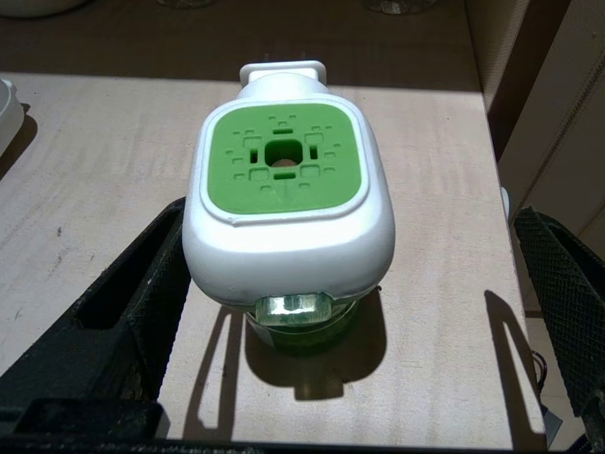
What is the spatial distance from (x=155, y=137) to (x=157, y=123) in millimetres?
12

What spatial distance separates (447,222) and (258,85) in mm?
106

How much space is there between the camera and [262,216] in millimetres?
86

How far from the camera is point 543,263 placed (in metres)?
0.10

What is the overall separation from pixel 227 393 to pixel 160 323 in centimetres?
7.0

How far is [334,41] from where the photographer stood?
0.27 m

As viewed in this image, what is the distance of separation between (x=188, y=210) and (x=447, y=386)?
4.17 inches

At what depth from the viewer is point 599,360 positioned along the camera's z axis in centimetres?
7.6

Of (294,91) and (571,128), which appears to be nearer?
(294,91)

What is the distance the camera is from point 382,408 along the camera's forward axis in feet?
0.45

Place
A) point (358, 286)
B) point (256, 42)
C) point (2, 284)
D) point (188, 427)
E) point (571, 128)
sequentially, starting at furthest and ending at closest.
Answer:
point (571, 128)
point (256, 42)
point (2, 284)
point (188, 427)
point (358, 286)

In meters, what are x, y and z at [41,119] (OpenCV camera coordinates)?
(-0.150, -0.062, 0.244)

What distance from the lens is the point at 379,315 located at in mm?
156

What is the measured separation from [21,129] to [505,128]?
0.903ft

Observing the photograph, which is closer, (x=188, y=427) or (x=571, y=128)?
(x=188, y=427)

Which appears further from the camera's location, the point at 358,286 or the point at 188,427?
the point at 188,427

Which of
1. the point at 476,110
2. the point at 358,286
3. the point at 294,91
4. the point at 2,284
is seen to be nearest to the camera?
the point at 358,286

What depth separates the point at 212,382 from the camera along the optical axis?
147 mm

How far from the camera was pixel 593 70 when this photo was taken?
1.352ft

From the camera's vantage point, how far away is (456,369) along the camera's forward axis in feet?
0.46

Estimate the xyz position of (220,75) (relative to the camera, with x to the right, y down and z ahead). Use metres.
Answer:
(-0.051, -0.095, 0.258)

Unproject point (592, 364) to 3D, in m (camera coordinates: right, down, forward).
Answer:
(0.058, 0.028, 0.077)
